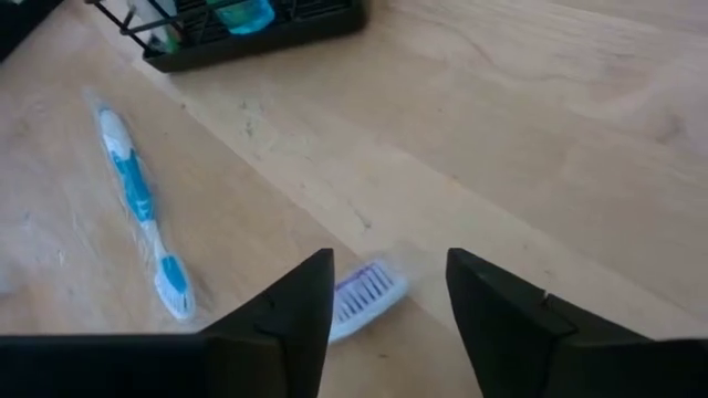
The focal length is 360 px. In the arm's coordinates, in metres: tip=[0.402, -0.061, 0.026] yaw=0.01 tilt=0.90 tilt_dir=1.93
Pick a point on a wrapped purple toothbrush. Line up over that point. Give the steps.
Wrapped purple toothbrush: pixel (360, 293)
Spot straight below the gripper: (414, 283)
Gap right in the image ≈ -0.019 m
Gap up in the image ≈ -0.003 m
Image right, in the arm's axes = (cos(yaw), sin(yaw)) = (cos(0.01), sin(0.01)) = (1.000, 0.010)
Image up, in the arm's axes = (-sin(yaw), cos(yaw)) = (-0.010, 1.000)
Move = gap right × image right + gap up × image up = -0.019 × (1.000, 0.010) + (-0.003) × (-0.010, 1.000) = (-0.019, -0.003) m
Goal = tip + move = (0.402, -0.061) + (-0.019, -0.003) = (0.383, -0.064) m
Length of the move = √((-0.019)² + (-0.003)²) = 0.019 m
Lined up before moving (within 0.02 m)? 0.019 < 0.02, so yes
